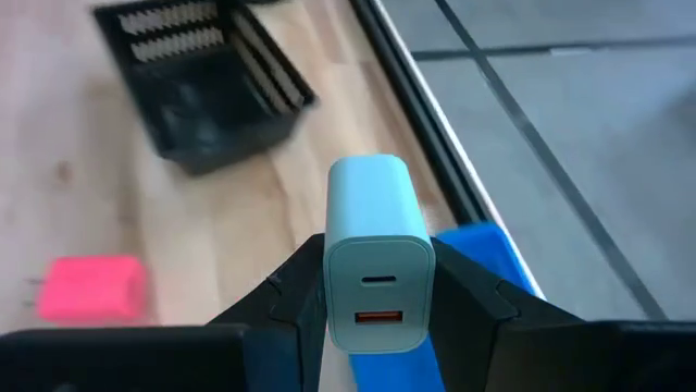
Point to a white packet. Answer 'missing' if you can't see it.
missing
